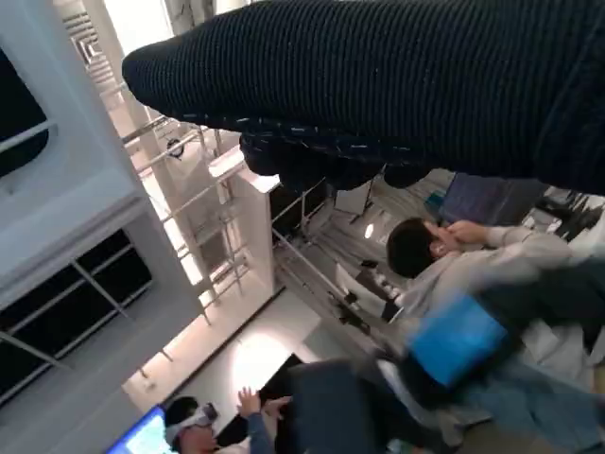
Estimate the camera's range to the spot at (229,115). Measure in mm. Number only.
81

Would the spot at (362,96) be more than 46 mm from the camera in this shot? True or false?
true

Is it more than 50 mm from the camera to the glove near (397,85)? True or false?
true

distance the spot at (213,57) and the glove near (397,85)
Measure in mm. Number only.
37

